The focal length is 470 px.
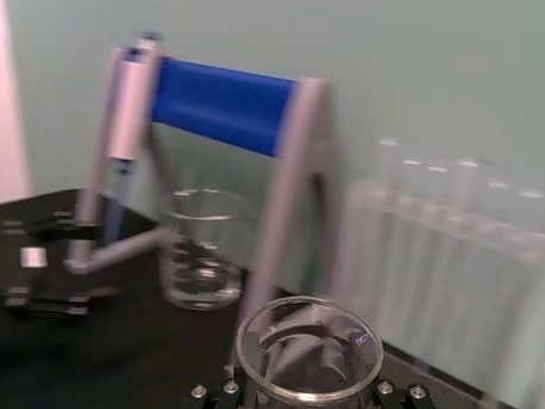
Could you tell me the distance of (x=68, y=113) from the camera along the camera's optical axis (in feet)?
2.804

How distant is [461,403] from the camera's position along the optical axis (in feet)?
1.386

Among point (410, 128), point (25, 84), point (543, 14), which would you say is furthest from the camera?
point (25, 84)

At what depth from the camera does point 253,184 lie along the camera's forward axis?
1.938 feet

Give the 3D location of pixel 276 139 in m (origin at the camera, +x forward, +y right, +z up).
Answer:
(0.409, 0.004, 0.057)

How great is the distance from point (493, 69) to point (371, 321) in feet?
0.930

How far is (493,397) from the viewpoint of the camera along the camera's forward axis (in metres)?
0.432

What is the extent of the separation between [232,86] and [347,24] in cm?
12.6

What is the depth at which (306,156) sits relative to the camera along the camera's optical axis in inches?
15.58

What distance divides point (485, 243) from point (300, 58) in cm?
26.7

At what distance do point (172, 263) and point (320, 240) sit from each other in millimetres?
167

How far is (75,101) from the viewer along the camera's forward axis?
32.43 inches

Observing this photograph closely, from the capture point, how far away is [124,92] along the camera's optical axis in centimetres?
49.6

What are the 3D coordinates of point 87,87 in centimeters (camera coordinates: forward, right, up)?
(78.8, -30.8, 19.5)

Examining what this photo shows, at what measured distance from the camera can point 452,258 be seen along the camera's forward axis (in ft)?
1.410

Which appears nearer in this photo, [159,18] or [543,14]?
[543,14]

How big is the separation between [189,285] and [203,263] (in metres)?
0.030

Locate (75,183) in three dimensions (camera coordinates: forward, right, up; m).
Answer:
(0.904, -0.375, 0.040)

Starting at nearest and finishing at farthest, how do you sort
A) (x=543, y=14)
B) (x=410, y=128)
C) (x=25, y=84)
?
(x=543, y=14) → (x=410, y=128) → (x=25, y=84)

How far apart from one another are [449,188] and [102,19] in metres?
0.591

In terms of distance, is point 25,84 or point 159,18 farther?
point 25,84

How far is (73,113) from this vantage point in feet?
2.761

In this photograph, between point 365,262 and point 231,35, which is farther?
point 231,35
